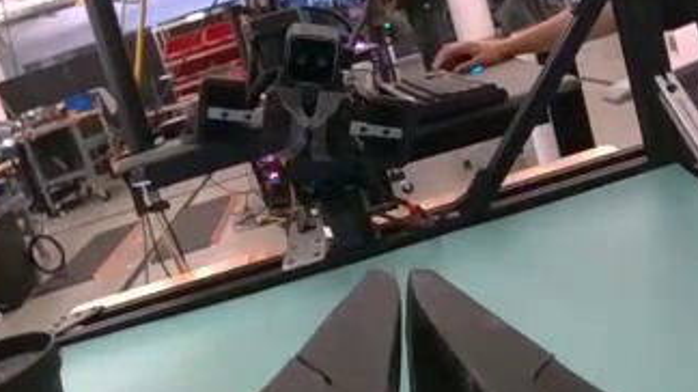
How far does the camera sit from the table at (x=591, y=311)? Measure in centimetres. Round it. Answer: 53 cm
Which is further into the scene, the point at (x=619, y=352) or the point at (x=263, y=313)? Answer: the point at (x=263, y=313)
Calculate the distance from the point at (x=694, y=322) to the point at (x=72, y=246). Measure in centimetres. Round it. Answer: 544 cm
